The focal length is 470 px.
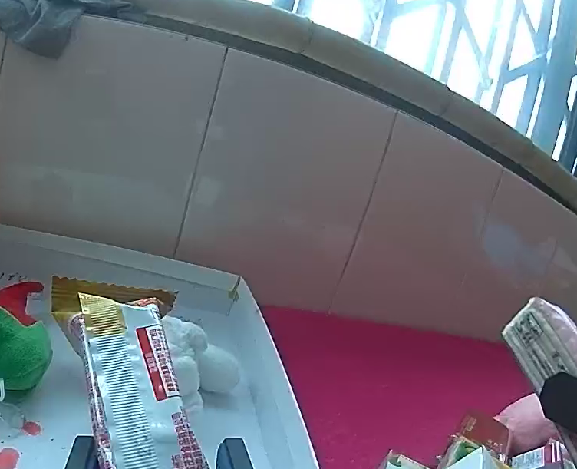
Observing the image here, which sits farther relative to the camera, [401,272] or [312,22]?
[401,272]

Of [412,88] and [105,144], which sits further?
[412,88]

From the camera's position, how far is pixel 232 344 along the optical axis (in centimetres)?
39.8

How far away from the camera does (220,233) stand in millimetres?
474

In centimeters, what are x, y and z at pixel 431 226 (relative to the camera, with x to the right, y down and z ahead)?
(17.9, -1.6, 57.4)

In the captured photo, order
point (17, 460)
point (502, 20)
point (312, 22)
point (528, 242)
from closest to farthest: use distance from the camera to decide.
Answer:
point (17, 460) → point (312, 22) → point (528, 242) → point (502, 20)

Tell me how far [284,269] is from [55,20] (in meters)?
0.337

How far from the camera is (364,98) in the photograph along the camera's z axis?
487 millimetres

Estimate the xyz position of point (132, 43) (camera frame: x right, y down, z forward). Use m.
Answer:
(-0.126, -0.176, 0.385)

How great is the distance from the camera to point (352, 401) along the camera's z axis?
1.280 ft

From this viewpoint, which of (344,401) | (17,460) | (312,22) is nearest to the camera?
(17,460)

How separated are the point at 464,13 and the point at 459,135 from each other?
0.326 metres

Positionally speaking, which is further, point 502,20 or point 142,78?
point 502,20

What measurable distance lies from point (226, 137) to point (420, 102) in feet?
0.868

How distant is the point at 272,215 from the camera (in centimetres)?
49.0

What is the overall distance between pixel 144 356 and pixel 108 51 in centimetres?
34.8

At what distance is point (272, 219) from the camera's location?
19.32 inches

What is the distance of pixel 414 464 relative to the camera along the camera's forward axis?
28.7cm

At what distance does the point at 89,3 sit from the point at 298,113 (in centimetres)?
22.2

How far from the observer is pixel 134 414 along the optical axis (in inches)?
4.02

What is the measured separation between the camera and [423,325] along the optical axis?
2.051 feet

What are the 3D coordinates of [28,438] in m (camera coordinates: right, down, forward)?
(-0.139, 0.110, 0.212)

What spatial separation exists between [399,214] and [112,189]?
0.321 m
